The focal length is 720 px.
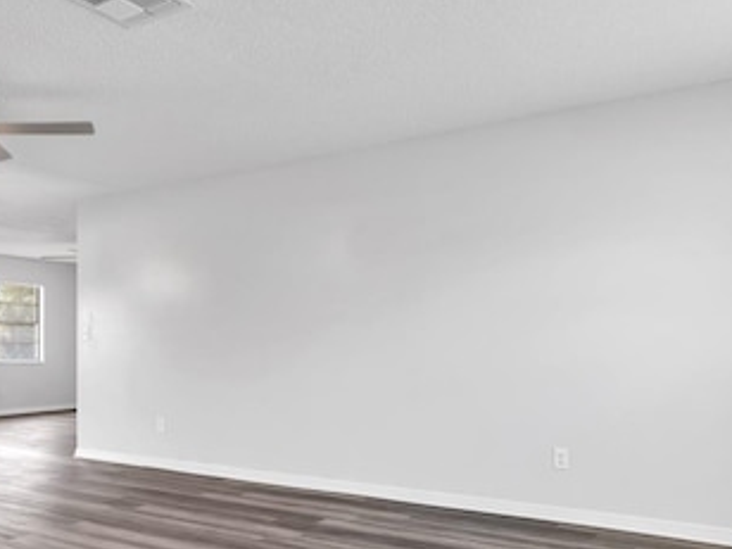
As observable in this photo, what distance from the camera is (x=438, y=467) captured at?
510cm

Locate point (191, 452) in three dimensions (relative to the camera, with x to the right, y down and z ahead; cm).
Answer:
(-156, 159, 614)

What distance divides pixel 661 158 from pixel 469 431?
203 centimetres

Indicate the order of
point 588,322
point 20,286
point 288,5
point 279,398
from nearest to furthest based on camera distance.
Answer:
point 288,5, point 588,322, point 279,398, point 20,286

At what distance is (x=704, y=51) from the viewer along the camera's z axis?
4.11 metres

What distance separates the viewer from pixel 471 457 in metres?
5.01

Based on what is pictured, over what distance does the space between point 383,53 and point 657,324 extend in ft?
7.42

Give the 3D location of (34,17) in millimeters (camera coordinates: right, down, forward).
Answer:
(-1494, -1155, 3144)

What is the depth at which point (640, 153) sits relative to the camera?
474 centimetres

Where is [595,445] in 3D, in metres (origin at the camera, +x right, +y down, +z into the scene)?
(1.37, 1.07, 4.68)

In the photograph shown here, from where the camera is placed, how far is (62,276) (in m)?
11.3

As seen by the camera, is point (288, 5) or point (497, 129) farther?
point (497, 129)

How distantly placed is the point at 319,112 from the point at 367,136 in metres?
0.64

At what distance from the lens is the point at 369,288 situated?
5470mm

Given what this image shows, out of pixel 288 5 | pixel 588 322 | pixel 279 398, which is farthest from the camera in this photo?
pixel 279 398

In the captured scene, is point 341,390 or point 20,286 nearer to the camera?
point 341,390

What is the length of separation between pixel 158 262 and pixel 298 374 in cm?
184

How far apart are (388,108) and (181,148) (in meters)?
1.62

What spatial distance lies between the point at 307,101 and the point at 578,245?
6.27 feet

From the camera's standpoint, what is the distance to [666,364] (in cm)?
455

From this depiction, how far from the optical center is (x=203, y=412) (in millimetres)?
6100

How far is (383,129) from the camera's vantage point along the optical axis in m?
5.15

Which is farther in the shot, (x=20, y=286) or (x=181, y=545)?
(x=20, y=286)
